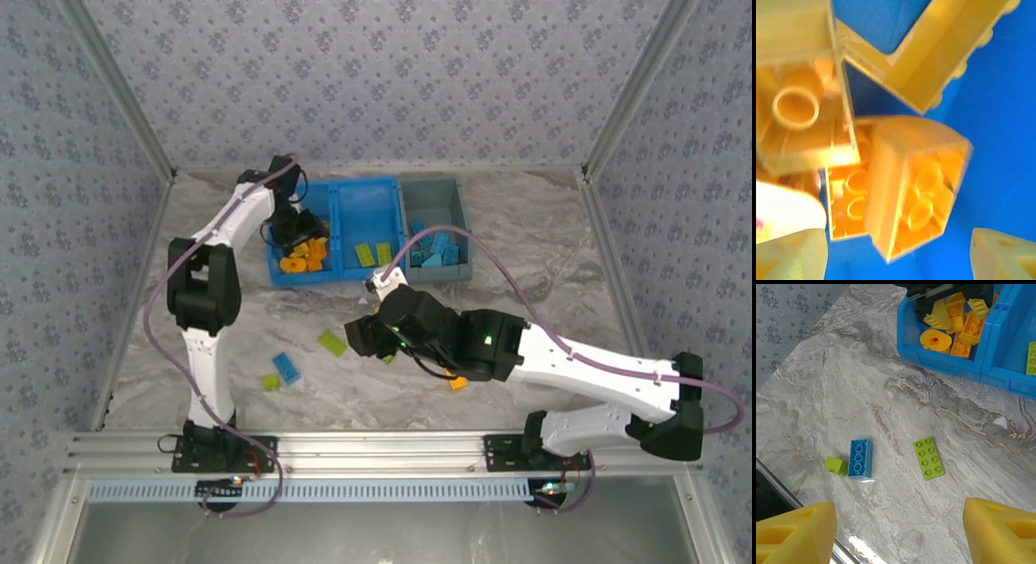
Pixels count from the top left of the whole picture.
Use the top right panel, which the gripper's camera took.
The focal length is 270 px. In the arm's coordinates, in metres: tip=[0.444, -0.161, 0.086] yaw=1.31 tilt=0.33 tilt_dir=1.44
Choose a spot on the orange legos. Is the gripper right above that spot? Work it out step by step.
Orange legos: at (908, 190)
Where the gripper would land: (887, 220)
Error right in the picture: about 0.008 m
Error up in the picture: about 0.012 m
Picture right, in the arm's axes = (cos(yaw), sin(yaw)) = (cos(1.31), sin(1.31)) = (0.258, 0.966)
Picture up, in the arm's axes = (-sin(yaw), cos(yaw)) = (-0.966, 0.258)
Move = error right * picture right + error up * picture up = 0.008 * (0.258, 0.966) + 0.012 * (-0.966, 0.258) = (-0.010, 0.011) m
Goal = tip + move = (0.444, -0.161) + (-0.010, 0.011) = (0.434, -0.150) m
Distance to move = sqrt((-0.010)^2 + 0.011^2) = 0.015 m
Lined up (within 0.02 m)? 0.015 < 0.02, so yes
